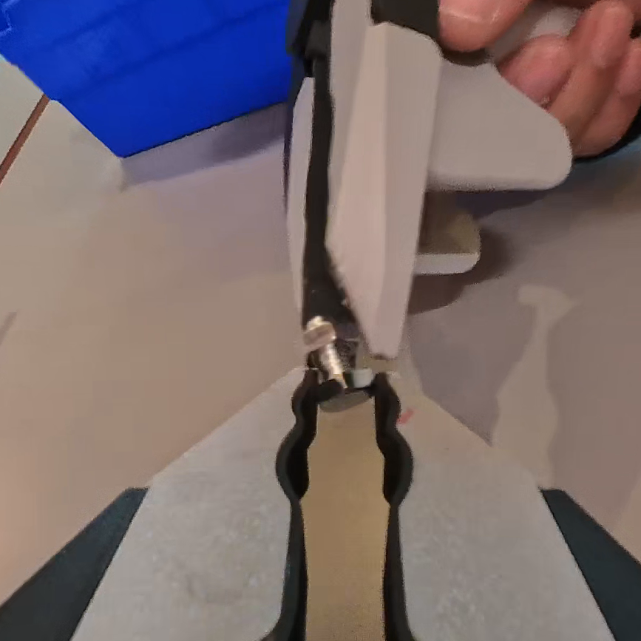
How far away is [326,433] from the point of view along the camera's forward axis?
21.4 centimetres

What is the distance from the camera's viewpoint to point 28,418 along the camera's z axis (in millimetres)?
313

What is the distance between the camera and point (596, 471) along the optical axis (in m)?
0.160

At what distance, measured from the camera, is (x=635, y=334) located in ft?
0.592

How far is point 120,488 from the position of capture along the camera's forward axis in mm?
249

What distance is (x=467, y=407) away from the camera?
0.193 m

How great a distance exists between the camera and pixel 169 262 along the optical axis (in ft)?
1.103

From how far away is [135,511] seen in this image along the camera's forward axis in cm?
8.8

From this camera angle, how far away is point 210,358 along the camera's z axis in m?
0.272
